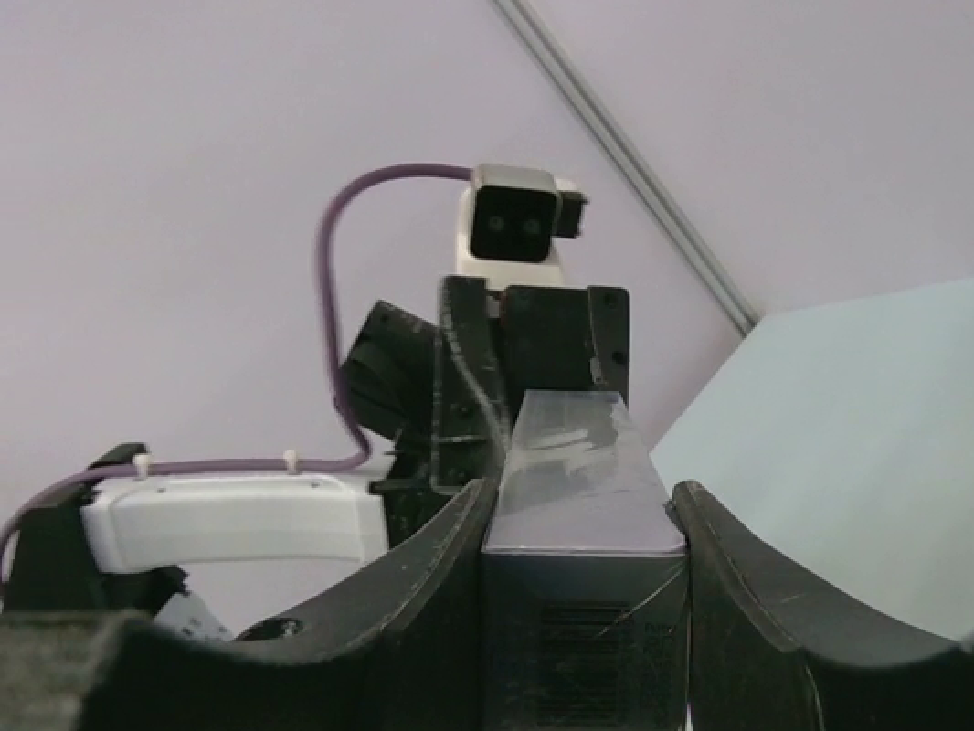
Where along the depth axis is the silver box at (587,580), counting from the camera?
The depth is 0.112 m.

